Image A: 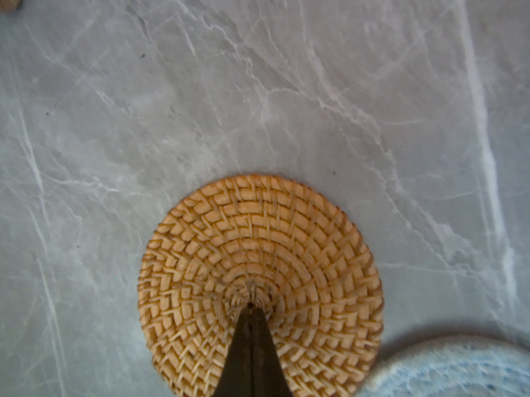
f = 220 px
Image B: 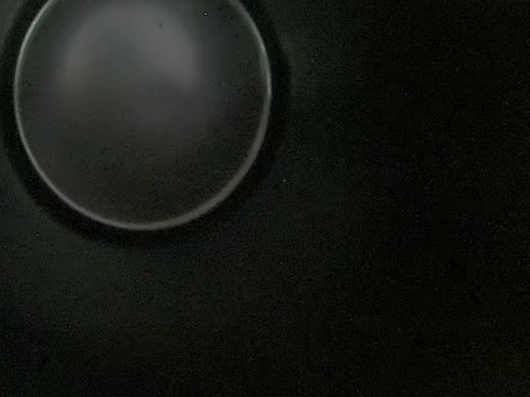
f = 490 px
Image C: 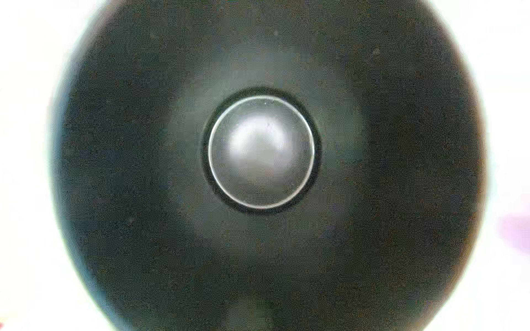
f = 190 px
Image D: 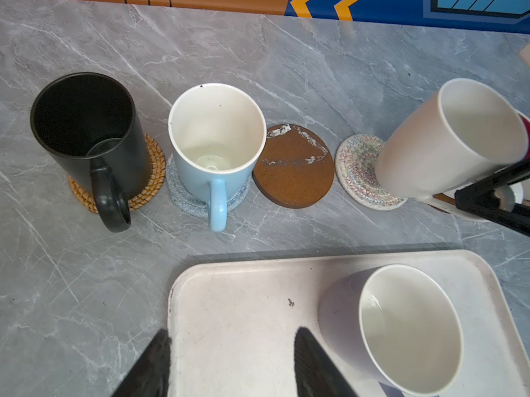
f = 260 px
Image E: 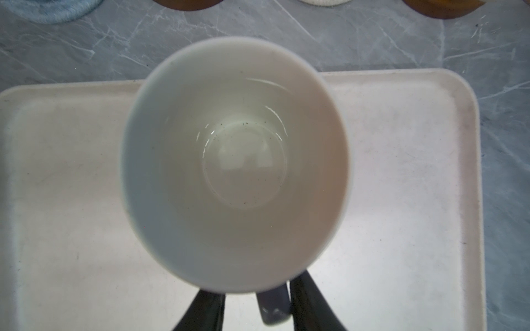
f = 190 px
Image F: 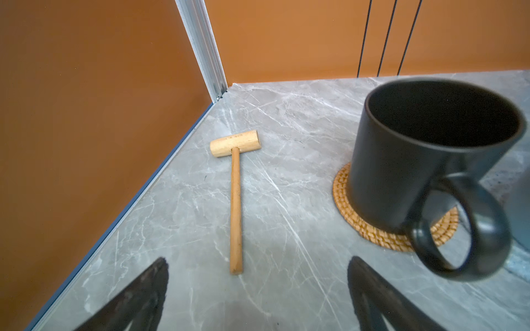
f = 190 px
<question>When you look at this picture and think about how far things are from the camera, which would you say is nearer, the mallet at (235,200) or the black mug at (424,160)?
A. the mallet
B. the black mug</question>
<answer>B.</answer>
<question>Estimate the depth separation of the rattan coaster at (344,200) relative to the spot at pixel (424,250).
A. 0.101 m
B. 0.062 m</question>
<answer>B.</answer>
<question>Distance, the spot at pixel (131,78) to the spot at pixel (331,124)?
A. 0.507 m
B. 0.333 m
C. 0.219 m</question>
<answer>B.</answer>
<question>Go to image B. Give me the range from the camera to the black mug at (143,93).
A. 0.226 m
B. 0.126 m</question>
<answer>B.</answer>
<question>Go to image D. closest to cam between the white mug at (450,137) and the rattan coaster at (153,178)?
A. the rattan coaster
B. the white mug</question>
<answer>B.</answer>
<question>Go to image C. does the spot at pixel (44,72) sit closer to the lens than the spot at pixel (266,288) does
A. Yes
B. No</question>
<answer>B.</answer>
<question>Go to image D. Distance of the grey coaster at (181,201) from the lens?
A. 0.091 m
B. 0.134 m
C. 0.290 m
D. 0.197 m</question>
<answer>C.</answer>
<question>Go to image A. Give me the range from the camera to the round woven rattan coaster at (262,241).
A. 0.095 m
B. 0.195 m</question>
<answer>A.</answer>
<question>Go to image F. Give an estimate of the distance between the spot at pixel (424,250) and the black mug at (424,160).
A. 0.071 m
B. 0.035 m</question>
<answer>A.</answer>
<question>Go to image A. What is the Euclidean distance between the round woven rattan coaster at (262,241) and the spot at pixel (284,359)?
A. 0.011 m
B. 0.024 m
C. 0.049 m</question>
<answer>C.</answer>
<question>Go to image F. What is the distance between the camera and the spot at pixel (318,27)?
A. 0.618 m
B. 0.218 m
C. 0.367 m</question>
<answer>C.</answer>
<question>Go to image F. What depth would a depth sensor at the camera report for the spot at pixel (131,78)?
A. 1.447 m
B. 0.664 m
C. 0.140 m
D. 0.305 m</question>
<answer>D.</answer>
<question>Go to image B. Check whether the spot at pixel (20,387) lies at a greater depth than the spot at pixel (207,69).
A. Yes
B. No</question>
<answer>B.</answer>
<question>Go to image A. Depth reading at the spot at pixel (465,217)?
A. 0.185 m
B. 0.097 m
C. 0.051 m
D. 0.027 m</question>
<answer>B.</answer>
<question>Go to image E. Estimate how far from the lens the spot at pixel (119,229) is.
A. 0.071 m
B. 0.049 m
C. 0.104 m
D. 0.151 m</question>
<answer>D.</answer>
